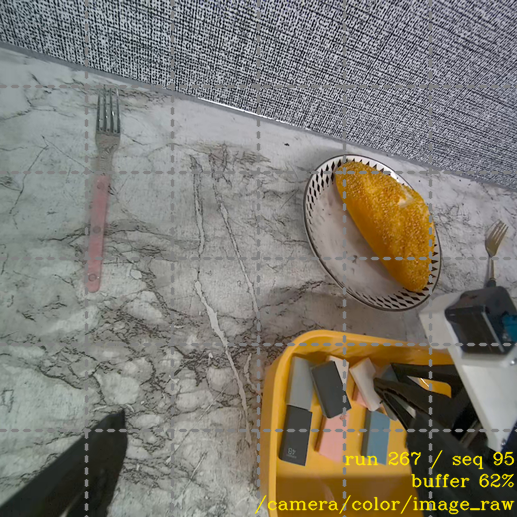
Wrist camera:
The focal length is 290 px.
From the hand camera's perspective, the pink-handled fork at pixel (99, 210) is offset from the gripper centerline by 0.1 inches up.
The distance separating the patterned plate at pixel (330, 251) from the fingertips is 11.1 inches.
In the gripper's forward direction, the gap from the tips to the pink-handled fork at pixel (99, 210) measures 8.5 inches.
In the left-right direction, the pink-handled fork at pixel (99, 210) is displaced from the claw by 6.3 inches to the left.
